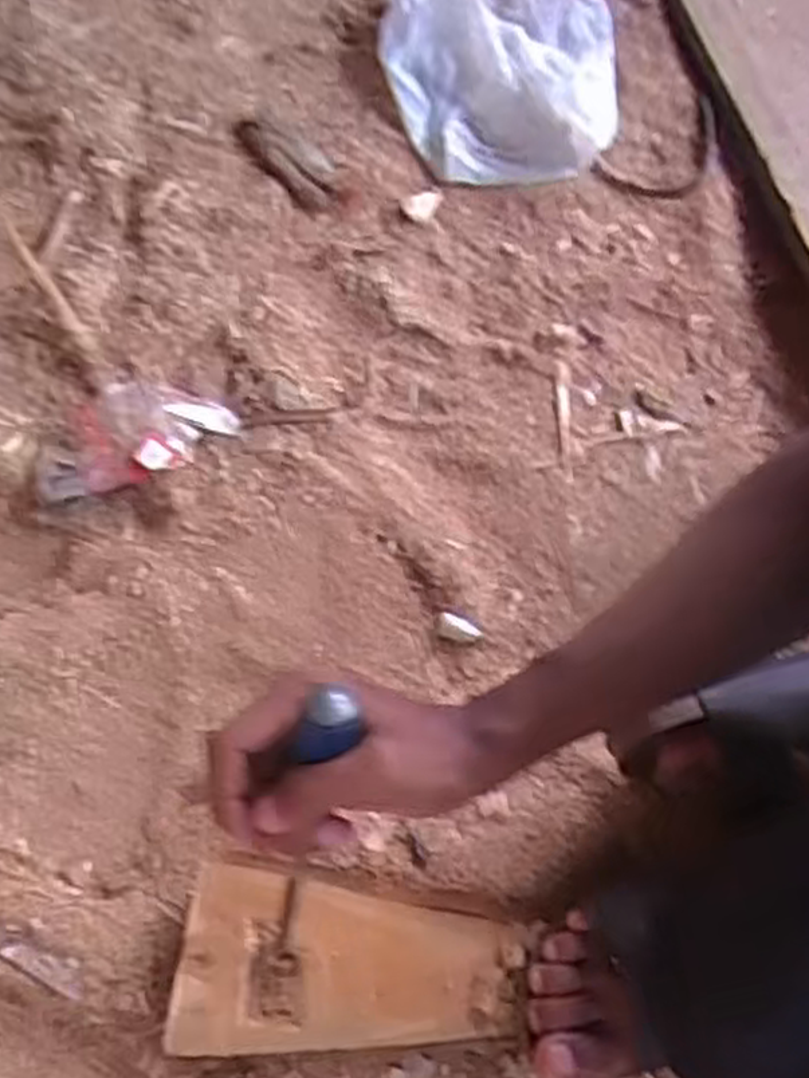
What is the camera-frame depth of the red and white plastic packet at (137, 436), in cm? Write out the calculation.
Edge pixels: (34, 496), (236, 414)
Actual span across the line of sight ≈ 15.3 cm
Apparent span = √((236 - 34)² + (496 - 414)²) = 218 px
Focal length ≈ 1000 px
Distance from the camera = focal length × actual span / apparent span = 1000 × 15.3 / 218 = 70.2 cm
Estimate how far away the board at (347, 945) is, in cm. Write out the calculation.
Edge pixels: (179, 954), (523, 1002)
Actual span across the line of sight ≈ 19.5 cm
Apparent span = √((523 - 179)² + (1002 - 954)²) = 347 px
Distance from the camera = focal length × actual span / apparent span = 1000 × 19.5 / 347 = 56.2 cm
